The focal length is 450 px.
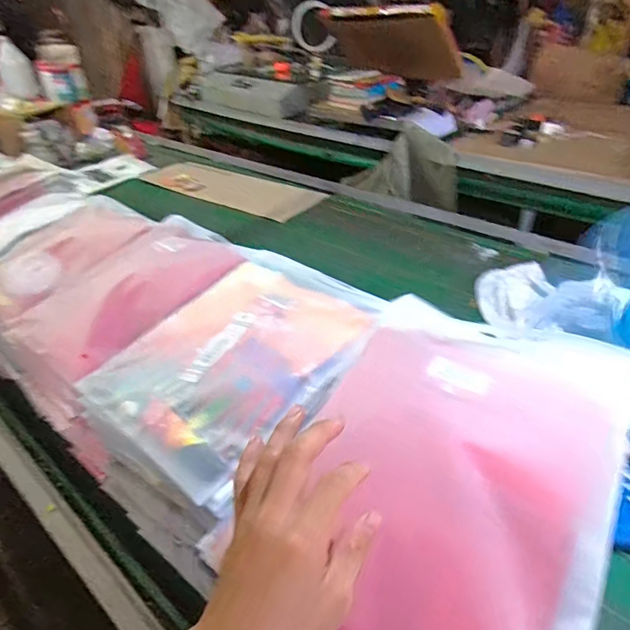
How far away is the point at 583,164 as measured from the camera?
2.024 meters

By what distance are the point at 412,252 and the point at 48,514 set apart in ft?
3.677

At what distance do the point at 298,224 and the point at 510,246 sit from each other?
26.67 inches

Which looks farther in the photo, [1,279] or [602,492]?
[1,279]

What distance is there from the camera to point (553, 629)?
0.275 metres

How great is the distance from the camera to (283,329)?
52.0 centimetres

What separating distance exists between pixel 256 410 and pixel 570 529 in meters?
0.273

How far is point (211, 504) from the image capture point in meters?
0.387

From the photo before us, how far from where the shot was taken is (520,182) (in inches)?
78.88

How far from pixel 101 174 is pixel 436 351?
7.741 feet

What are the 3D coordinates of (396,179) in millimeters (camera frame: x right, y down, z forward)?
(396, -661, 2218)

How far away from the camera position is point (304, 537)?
0.829 feet

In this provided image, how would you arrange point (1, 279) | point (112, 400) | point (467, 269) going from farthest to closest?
point (467, 269), point (1, 279), point (112, 400)

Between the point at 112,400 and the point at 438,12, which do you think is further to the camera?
the point at 438,12

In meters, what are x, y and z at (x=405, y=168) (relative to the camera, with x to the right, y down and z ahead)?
(0.433, -0.704, 2.178)

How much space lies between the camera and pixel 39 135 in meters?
2.346

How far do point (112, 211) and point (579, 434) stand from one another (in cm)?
84.5

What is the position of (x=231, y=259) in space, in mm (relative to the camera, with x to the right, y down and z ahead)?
(-122, -81, 666)

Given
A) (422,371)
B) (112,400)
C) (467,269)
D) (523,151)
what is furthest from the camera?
(523,151)

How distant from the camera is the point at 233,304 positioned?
0.575 meters

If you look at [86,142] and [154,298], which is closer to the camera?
[154,298]

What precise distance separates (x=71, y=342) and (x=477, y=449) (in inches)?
20.95

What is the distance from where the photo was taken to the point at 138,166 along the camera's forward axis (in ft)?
7.522
